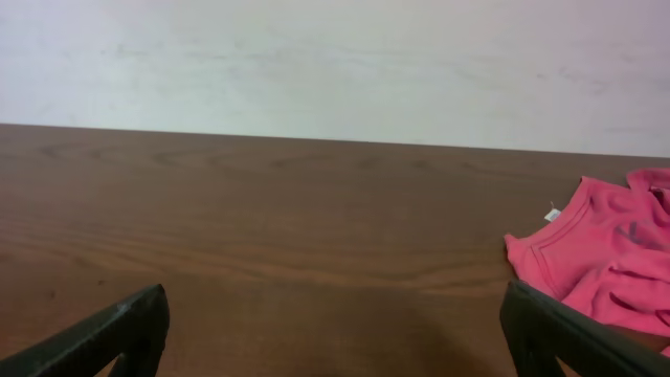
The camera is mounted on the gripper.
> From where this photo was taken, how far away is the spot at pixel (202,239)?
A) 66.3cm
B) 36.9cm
B
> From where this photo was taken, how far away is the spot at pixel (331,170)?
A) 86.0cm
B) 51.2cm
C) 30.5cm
B
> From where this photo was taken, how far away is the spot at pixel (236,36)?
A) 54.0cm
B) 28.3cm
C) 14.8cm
A
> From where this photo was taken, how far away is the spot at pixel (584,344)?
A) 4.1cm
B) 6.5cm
B
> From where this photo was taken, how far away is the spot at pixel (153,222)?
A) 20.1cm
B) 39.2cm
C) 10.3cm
B
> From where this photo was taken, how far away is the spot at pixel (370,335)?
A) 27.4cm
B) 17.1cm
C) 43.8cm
A
